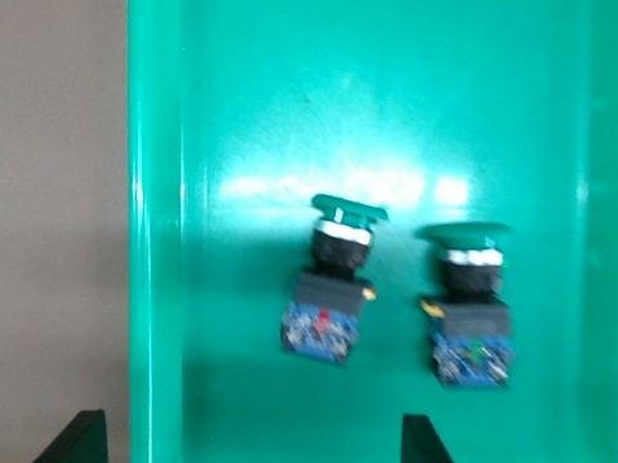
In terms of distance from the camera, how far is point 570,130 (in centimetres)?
26.7

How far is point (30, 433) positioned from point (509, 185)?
293 millimetres

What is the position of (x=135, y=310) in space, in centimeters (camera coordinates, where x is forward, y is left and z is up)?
(24.6, 8.6, -3.9)

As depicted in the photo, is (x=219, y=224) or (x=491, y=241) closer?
(x=491, y=241)

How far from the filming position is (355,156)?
268 mm

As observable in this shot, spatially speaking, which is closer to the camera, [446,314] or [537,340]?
[446,314]

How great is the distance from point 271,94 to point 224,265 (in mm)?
95

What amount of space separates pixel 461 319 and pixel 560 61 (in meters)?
0.145

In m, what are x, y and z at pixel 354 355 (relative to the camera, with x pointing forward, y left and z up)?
(0.271, -0.024, -0.067)

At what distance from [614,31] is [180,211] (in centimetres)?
23.9

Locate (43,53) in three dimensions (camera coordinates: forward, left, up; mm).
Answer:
(266, 142, 95)

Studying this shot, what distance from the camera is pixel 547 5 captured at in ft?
0.875

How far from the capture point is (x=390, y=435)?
27.1cm

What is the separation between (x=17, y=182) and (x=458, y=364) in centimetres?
24.8

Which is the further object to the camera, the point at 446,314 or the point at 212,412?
the point at 212,412

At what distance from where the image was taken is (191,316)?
0.269m

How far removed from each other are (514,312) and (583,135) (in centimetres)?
9.9

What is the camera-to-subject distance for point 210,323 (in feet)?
0.885

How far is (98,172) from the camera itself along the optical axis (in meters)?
0.266

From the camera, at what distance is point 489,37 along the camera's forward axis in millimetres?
267

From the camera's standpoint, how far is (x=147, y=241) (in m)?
0.247
